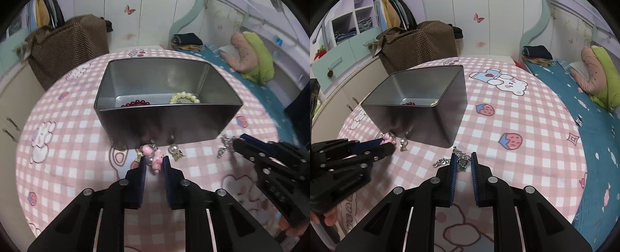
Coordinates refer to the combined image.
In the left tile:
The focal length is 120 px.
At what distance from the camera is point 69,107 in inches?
6.73

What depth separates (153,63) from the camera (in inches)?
5.70

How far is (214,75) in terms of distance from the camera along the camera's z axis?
143 millimetres

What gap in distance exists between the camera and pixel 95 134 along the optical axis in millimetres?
146

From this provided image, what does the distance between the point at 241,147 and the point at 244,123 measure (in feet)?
0.291

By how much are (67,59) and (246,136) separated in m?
0.878

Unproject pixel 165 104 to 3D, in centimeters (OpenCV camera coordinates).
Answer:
(0.7, -1.8, 8.7)

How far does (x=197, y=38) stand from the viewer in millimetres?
1030

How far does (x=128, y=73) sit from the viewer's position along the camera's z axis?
0.152m

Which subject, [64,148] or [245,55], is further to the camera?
[245,55]

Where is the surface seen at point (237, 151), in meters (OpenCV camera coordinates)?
(0.107, 0.027, 0.129)

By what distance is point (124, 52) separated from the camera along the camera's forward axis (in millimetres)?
304

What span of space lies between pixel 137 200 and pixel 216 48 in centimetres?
182.1

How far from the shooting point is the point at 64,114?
6.35 inches

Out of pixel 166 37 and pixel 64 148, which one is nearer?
pixel 64 148

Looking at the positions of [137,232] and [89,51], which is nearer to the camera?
[137,232]

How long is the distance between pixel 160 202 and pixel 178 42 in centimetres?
142.4
